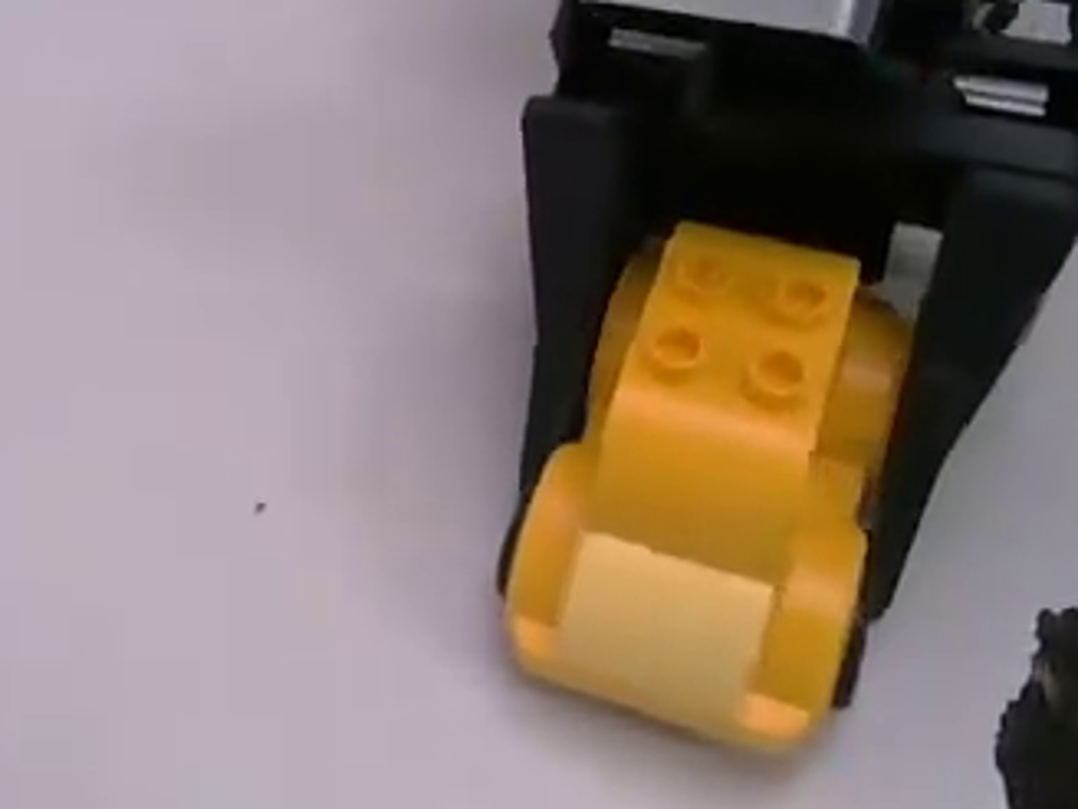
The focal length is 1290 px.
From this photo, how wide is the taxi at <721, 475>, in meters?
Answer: 0.052 m
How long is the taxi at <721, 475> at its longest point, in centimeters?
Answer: 8.4 cm
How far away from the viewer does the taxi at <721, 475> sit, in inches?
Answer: 8.0 in
